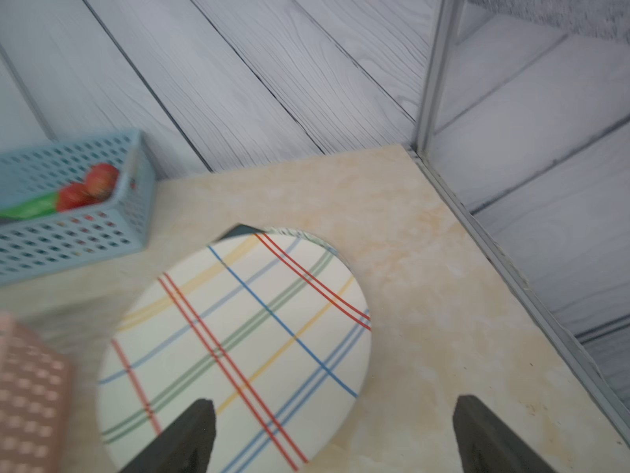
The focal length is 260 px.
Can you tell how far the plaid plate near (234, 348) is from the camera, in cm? 27.3 cm.
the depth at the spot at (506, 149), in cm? 39.2 cm.
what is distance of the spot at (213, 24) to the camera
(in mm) 396 mm.
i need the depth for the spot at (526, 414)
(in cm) 21.6 cm.
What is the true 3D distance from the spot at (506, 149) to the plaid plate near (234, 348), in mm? 454 mm.
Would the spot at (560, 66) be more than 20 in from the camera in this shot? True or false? False.
